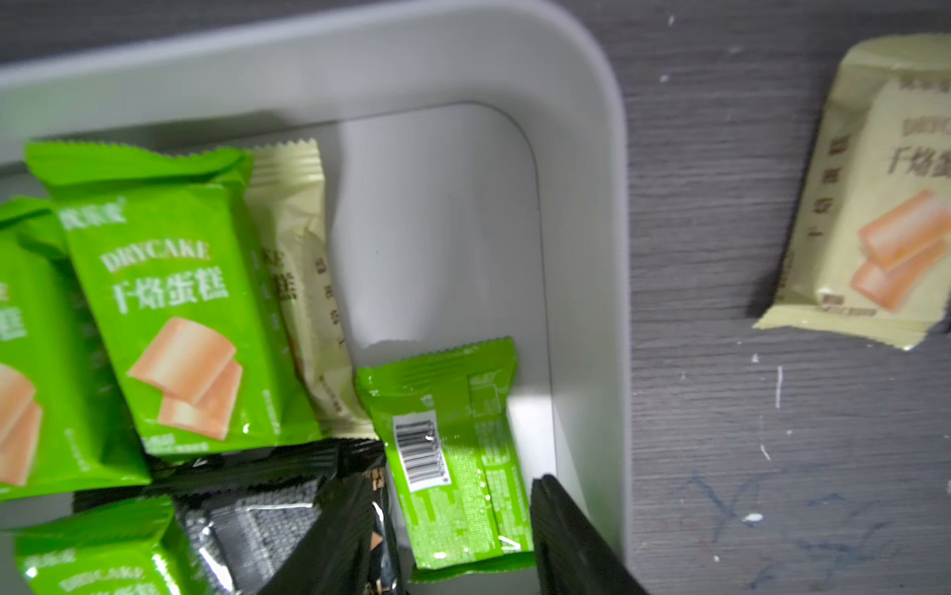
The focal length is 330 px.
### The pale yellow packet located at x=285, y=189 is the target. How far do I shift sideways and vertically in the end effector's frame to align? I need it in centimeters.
left 4.7; up 7.3

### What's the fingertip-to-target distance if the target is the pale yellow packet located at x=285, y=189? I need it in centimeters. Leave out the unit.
9.1

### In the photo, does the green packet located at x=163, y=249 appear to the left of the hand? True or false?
True.

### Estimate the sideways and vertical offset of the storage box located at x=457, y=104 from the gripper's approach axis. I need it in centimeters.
left 0.3; up 9.2

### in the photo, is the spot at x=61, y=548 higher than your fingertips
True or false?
False.

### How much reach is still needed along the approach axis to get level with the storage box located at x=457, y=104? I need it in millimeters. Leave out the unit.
52

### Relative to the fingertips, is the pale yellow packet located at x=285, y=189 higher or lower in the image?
Higher.

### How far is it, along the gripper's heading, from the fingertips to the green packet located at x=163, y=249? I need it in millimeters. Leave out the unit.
9

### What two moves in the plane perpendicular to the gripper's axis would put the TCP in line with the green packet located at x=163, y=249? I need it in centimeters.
left 6.8; up 6.4

